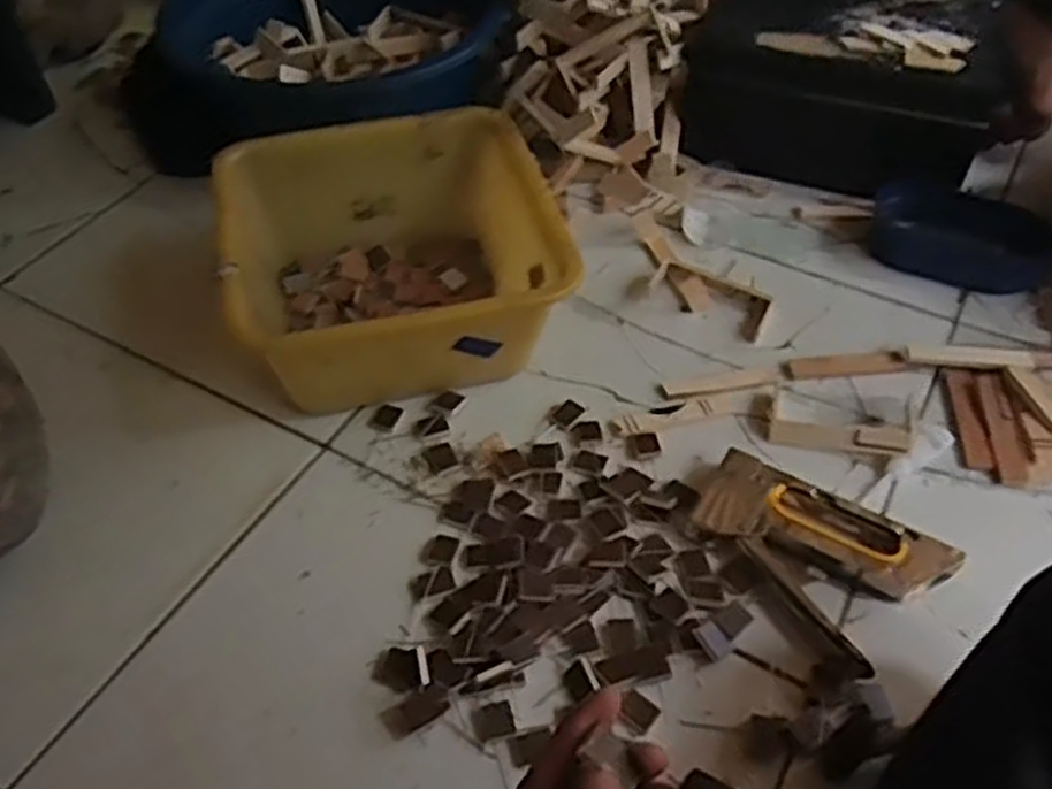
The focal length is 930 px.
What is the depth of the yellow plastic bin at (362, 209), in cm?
79.2
